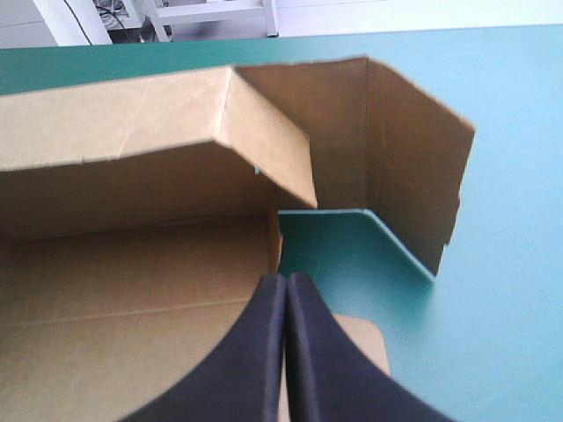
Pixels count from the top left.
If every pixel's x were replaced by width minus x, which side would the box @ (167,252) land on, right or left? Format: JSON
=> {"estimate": "right"}
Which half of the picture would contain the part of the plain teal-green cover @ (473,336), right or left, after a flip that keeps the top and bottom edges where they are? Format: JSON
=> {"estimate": "left"}
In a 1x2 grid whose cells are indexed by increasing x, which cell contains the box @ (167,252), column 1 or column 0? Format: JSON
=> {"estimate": "column 0"}
